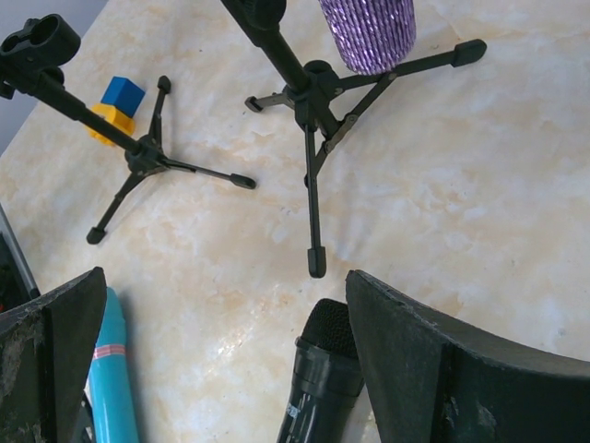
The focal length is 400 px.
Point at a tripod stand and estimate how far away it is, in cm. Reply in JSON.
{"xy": [315, 85], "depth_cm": 26.8}
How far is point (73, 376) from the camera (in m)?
0.116
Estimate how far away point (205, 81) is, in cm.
45.2
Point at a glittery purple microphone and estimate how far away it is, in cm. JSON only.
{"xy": [370, 23], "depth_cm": 17.7}
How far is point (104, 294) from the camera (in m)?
0.146
